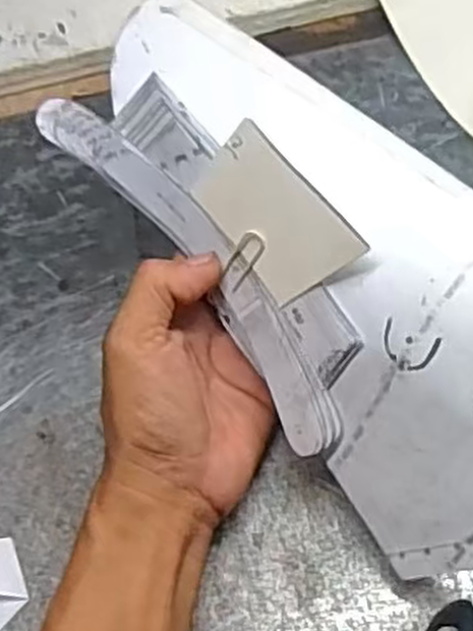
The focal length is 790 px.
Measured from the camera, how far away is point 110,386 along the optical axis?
31.9 cm

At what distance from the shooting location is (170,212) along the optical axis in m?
0.355

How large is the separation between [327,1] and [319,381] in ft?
1.096

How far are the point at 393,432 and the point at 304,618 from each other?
9.0 cm

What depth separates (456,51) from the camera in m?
0.518

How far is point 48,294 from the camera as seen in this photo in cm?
44.2

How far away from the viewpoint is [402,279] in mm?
302

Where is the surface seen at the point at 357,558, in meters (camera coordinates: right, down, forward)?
(0.054, 0.108, 0.343)

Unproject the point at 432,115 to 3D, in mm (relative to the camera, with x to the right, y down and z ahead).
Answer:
(126, -127, 502)

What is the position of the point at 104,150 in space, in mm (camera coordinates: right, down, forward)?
(-58, -73, 364)

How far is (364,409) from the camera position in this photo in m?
0.320

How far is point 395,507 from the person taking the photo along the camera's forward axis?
12.60 inches

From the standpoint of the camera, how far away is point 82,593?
0.293 metres

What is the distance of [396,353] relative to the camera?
0.305 meters
